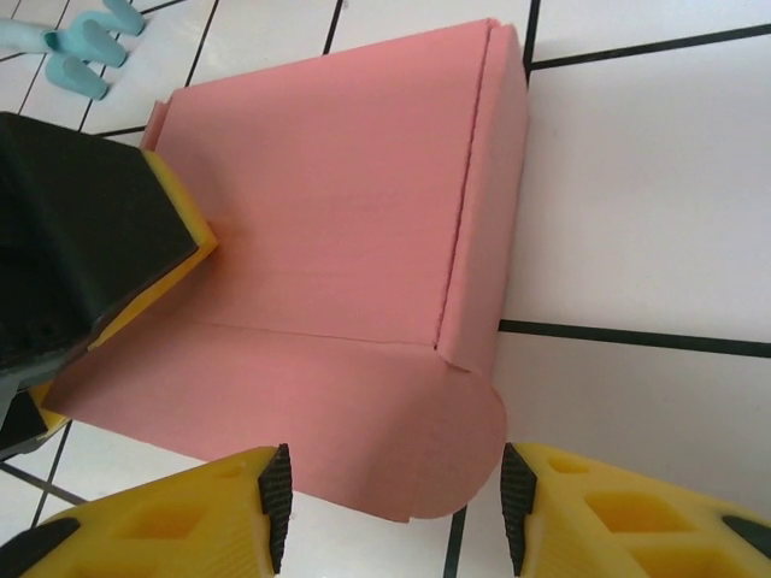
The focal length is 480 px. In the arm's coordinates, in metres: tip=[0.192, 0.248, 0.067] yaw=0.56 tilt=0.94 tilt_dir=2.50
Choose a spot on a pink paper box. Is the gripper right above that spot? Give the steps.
Pink paper box: pixel (352, 175)
Going straight down, the gripper lands at: (431, 471)
Error right in the image: about -0.020 m
Error up in the image: about 0.086 m
Image right, in the arm's axes = (cos(yaw), sin(yaw)) = (cos(0.56), sin(0.56)) = (0.847, 0.531)
Image up, in the arm's axes = (-sin(yaw), cos(yaw)) = (-0.531, 0.847)
Move = error right * image right + error up * image up = -0.020 * (0.847, 0.531) + 0.086 * (-0.531, 0.847) = (-0.063, 0.062) m
Goal = tip + move = (0.192, 0.248) + (-0.063, 0.062) = (0.129, 0.310) m
Length of the move = sqrt((-0.063)^2 + 0.062^2) = 0.088 m
Lined up (within 0.02 m)? 0.088 >= 0.02, so no
